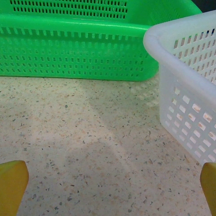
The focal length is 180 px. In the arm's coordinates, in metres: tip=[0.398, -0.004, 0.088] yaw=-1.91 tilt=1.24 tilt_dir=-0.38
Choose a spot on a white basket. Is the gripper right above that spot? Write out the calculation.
White basket: at (192, 113)
Spot straight below the gripper: (104, 210)
Gap right in the image: about 0.066 m
Gap up in the image: about 0.057 m
Image right, in the arm's axes = (cos(yaw), sin(yaw)) = (cos(-1.91), sin(-1.91)) = (-0.333, -0.943)
Image up, in the arm's axes = (-sin(yaw), cos(yaw)) = (0.943, -0.333)
Move = gap right * image right + gap up * image up = 0.066 * (-0.333, -0.943) + 0.057 * (0.943, -0.333) = (0.032, -0.081) m
Target = tip + move = (0.398, -0.004) + (0.032, -0.081) = (0.430, -0.085) m
Distance to move = sqrt(0.032^2 + (-0.081)^2) = 0.087 m
Lined up (within 0.02 m)? 0.087 >= 0.02, so no
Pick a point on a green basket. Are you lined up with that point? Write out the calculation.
Green basket: at (57, 50)
Spot straight below the gripper: (104, 210)
Gap right in the image: about -0.062 m
Gap up in the image: about 0.143 m
Image right, in the arm's axes = (cos(yaw), sin(yaw)) = (cos(-1.91), sin(-1.91)) = (-0.333, -0.943)
Image up, in the arm's axes = (-sin(yaw), cos(yaw)) = (0.943, -0.333)
Move = gap right * image right + gap up * image up = -0.062 * (-0.333, -0.943) + 0.143 * (0.943, -0.333) = (0.155, 0.011) m
Target = tip + move = (0.398, -0.004) + (0.155, 0.011) = (0.553, 0.007) m
Distance to move = sqrt(0.155^2 + 0.011^2) = 0.155 m
Lined up (within 0.02 m)? 0.155 >= 0.02, so no
